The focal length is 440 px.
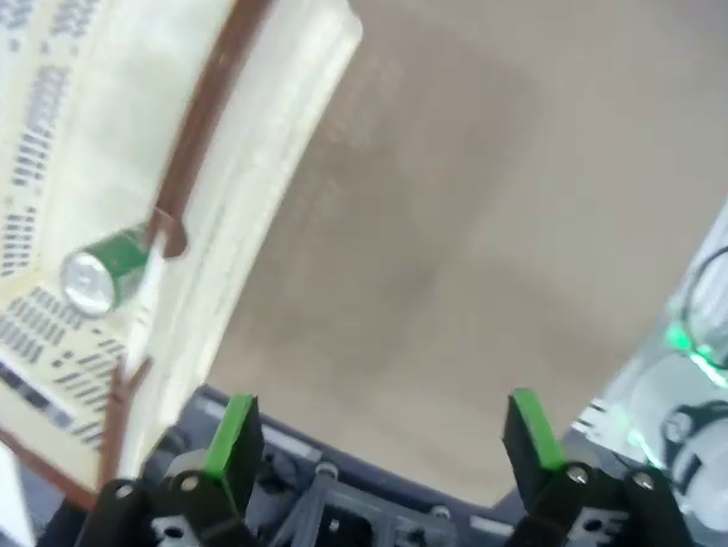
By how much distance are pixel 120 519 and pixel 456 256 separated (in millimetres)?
331

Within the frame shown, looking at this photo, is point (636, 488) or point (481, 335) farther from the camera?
point (481, 335)

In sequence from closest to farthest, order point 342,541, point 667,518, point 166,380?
point 667,518 < point 166,380 < point 342,541

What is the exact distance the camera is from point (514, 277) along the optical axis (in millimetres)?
372

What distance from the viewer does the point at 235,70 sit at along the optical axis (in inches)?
5.86

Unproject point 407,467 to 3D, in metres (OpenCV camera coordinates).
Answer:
(0.048, 0.212, 0.453)

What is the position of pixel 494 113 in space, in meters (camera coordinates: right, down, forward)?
(0.104, -0.128, 0.330)

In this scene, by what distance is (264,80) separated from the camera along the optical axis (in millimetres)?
182

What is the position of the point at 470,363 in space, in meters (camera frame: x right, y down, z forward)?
(0.099, 0.084, 0.403)

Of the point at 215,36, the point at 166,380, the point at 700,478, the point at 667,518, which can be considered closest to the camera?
the point at 667,518

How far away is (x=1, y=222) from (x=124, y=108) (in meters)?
0.17

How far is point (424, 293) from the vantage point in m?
0.39

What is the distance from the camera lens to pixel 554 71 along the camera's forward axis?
31.2cm

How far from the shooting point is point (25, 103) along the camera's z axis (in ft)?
0.93

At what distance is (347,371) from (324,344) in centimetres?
3.5

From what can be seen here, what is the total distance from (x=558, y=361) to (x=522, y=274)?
99mm

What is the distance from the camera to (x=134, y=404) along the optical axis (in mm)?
221

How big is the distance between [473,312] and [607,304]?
0.423ft

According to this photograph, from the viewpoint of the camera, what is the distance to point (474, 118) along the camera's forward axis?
1.093ft

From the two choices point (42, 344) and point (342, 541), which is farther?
point (342, 541)

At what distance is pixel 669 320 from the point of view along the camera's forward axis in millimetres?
493

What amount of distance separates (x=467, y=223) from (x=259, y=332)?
0.22m

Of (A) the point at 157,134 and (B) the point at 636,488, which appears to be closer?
(B) the point at 636,488
